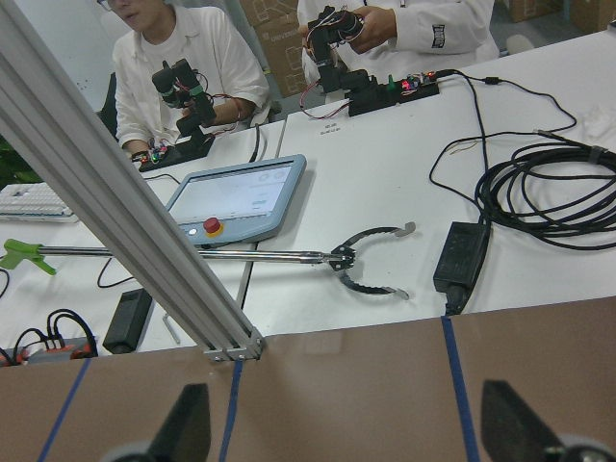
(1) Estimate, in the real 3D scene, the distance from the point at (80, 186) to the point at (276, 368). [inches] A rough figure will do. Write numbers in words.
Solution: eleven inches
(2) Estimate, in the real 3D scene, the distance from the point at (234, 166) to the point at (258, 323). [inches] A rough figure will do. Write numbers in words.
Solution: sixteen inches
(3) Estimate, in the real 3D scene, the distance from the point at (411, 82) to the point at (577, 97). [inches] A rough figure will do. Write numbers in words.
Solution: thirteen inches
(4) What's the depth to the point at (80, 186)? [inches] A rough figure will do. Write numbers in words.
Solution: fourteen inches
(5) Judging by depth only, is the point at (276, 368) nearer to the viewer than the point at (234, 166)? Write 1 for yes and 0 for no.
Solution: 1
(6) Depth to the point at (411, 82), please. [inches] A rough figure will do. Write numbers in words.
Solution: thirty-eight inches
